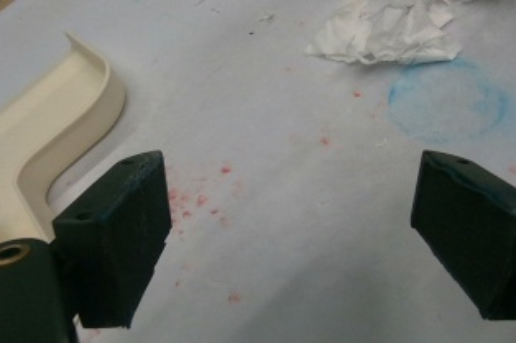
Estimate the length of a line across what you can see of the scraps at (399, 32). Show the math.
Real size ≈ 6.2 cm
Edge pixels: (317, 32), (444, 32)
Size in the image = 444 - 317 = 127 px
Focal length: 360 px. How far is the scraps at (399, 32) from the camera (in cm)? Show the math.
Depth = focal length * real size / size in the image = 360 * 6.2 / 127 = 17.6 cm
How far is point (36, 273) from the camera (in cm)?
6.5
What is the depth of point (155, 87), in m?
0.207
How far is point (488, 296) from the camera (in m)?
0.075
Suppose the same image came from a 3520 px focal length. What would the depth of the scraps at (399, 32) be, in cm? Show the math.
Depth = focal length * real size / size in the image = 3520 * 6.2 / 127 = 171.8 cm
